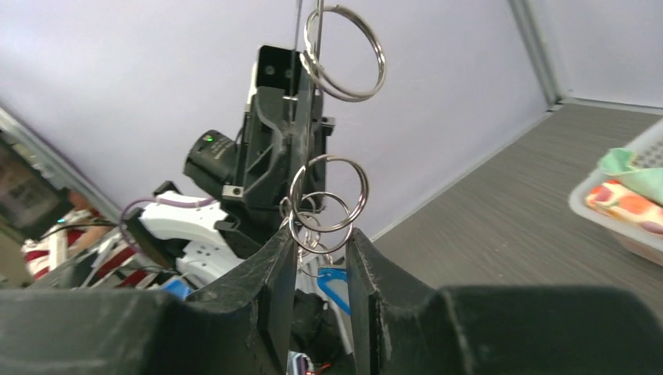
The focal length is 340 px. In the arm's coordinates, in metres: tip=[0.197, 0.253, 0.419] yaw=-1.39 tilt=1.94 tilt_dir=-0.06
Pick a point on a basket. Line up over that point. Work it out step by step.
Basket: pixel (639, 241)
Spot straight below the gripper: below the image
Gap right in the image ≈ 0.221 m
Gap up in the image ≈ 0.178 m
Image right, in the arm's axes = (cos(yaw), sin(yaw)) = (cos(-1.39), sin(-1.39)) = (0.180, -0.984)
Image up, in the arm's axes = (-sin(yaw), cos(yaw)) = (0.984, 0.180)
Move = gap right × image right + gap up × image up = 0.221 × (0.180, -0.984) + 0.178 × (0.984, 0.180) = (0.215, -0.185) m
Target = tip + move = (0.197, 0.253) + (0.215, -0.185) = (0.412, 0.068) m
Length of the move = √(0.215² + (-0.185)²) = 0.284 m
Lined up already (within 0.02 m)? 0.284 ≥ 0.02, so no
